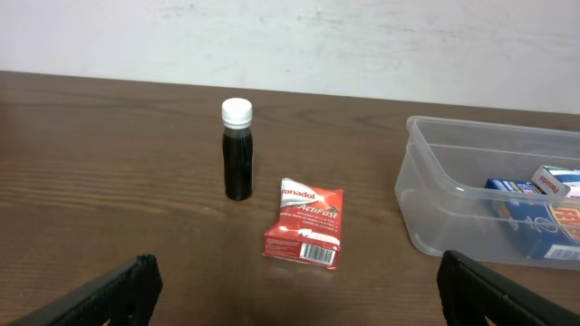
If both sat the same distance from one lamp, which of the red Panadol packet at pixel x=303, y=238 or the white cap at pixel x=236, y=107 would cast the smaller shadow? the white cap
Should I tell someone to clear more table space for the white cap at pixel x=236, y=107 than for the red Panadol packet at pixel x=303, y=238? no
If you stood opposite the camera facing the lens, which side is the container at pixel x=462, y=152 on, left or right? left
